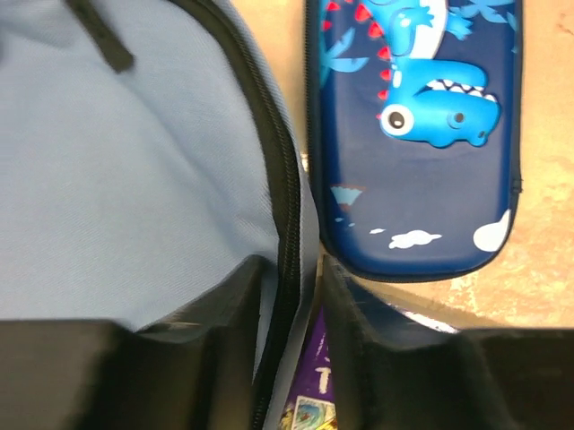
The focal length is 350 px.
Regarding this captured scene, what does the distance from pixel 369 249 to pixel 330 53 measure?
0.310ft

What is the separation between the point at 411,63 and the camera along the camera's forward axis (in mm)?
160

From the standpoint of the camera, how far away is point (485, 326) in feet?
0.672

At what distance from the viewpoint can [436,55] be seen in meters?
0.159

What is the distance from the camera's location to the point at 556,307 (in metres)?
0.209

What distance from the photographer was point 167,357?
4.4 cm

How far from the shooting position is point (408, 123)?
0.162 metres

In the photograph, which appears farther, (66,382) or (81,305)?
(81,305)

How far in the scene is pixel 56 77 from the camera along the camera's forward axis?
17.9 centimetres

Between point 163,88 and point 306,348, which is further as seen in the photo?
point 306,348

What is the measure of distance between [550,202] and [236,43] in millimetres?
195

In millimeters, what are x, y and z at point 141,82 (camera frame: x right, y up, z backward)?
(-75, 67, -171)

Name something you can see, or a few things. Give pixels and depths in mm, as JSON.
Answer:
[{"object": "dark-blue pencil case", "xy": [413, 134], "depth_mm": 162}]

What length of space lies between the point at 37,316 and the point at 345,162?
0.185 m

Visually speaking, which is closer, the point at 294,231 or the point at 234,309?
the point at 234,309

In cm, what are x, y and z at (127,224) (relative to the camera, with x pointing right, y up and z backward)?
(-8.7, -0.2, -18.4)

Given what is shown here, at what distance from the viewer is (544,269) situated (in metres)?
0.207

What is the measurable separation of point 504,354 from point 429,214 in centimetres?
14.1
